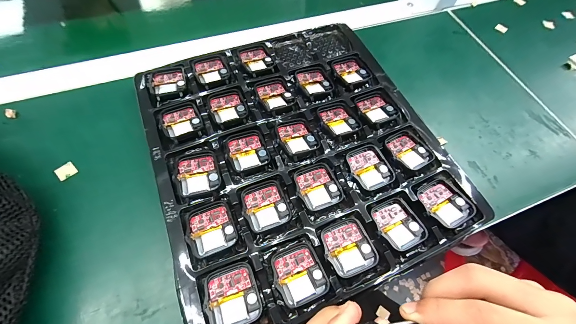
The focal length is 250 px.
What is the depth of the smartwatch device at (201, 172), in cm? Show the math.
Edge pixels: (177, 184), (219, 174)
Actual size: about 3.9 cm
Size in the image = sqrt((219 - 177)^2 + (184 - 174)^2) = 43 px
Distance = focal length * actual size / size in the image = 250 * 3.9 / 43 = 22.7 cm
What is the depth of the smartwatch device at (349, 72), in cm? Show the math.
Edge pixels: (339, 61), (362, 83)
Actual size: about 3.7 cm
Size in the image = sqrt((362 - 339)^2 + (83 - 61)^2) = 32 px
Distance = focal length * actual size / size in the image = 250 * 3.7 / 32 = 28.9 cm
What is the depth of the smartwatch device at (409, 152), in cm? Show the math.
Edge pixels: (392, 138), (426, 164)
Actual size: about 4.3 cm
Size in the image = sqrt((426 - 392)^2 + (164 - 138)^2) = 43 px
Distance = focal length * actual size / size in the image = 250 * 4.3 / 43 = 25.0 cm
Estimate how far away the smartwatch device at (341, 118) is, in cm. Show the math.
Edge pixels: (324, 108), (347, 134)
Actual size: about 3.6 cm
Size in the image = sqrt((347 - 324)^2 + (134 - 108)^2) = 35 px
Distance = focal length * actual size / size in the image = 250 * 3.6 / 35 = 25.7 cm
